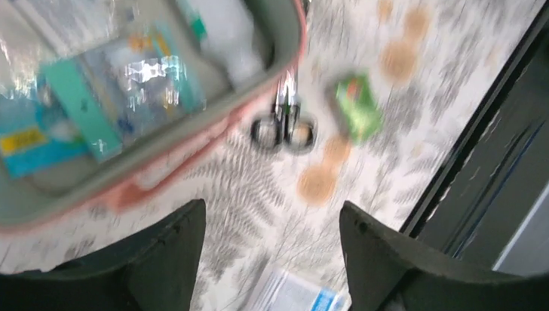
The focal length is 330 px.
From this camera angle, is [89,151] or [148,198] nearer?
[89,151]

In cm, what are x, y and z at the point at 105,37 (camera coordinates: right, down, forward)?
(-13.2, -9.2, 25.5)

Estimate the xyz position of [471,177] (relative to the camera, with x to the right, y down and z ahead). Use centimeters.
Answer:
(22.6, 2.5, 36.7)

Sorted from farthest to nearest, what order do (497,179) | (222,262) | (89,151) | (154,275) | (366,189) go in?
(497,179) → (366,189) → (222,262) → (89,151) → (154,275)

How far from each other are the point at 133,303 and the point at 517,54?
439mm

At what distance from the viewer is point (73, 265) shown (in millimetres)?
76

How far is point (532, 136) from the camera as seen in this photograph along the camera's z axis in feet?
1.234

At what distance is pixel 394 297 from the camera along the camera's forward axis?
0.257 feet

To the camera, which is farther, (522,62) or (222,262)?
(522,62)

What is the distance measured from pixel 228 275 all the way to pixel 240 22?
0.233 m

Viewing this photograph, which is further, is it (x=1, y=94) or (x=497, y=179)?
(x=497, y=179)

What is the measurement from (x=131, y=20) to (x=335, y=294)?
1.019ft

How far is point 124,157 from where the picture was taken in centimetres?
25.8

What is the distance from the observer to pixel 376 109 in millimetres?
311

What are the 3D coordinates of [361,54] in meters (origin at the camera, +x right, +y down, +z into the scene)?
(0.085, -0.098, 0.317)

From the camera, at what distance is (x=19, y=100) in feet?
0.786

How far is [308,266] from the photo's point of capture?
0.339m

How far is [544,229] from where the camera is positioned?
1.318 feet

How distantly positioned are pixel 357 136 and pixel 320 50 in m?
0.089

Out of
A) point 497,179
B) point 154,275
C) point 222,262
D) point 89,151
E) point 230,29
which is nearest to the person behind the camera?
point 154,275

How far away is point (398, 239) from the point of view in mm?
95

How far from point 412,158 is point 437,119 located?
49mm
